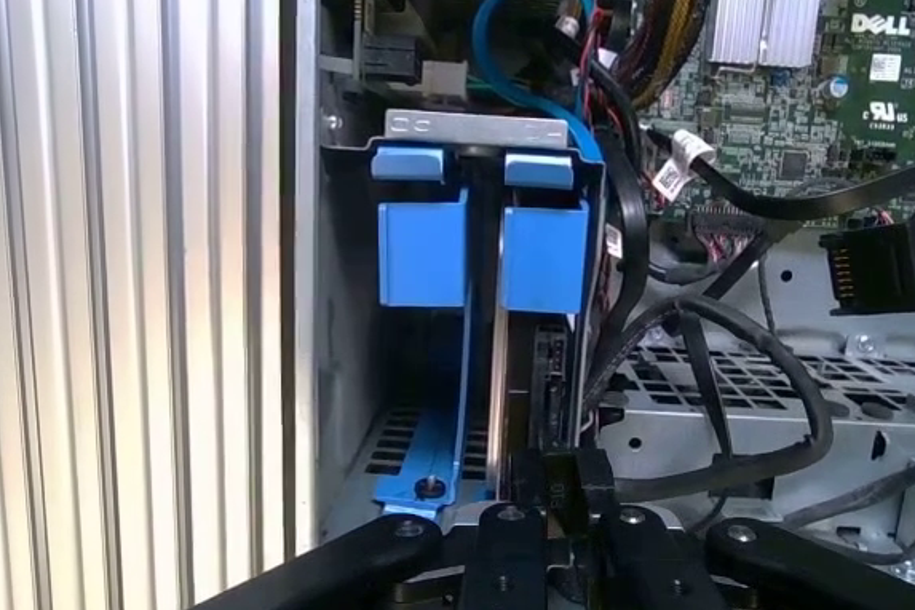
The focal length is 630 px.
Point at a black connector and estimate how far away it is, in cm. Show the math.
Position in the image: (882, 264)
Opposite edges: (871, 227), (886, 312)
Span in the image = sqrt((886 - 871)**2 + (312 - 227)**2) = 86 px
Real span ~ 1.3 cm
Distance = focal length * real span / span in the image = 630 * 1.3 / 86 = 9.5 cm
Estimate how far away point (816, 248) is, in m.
0.307
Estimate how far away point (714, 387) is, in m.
0.222
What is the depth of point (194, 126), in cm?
30.1
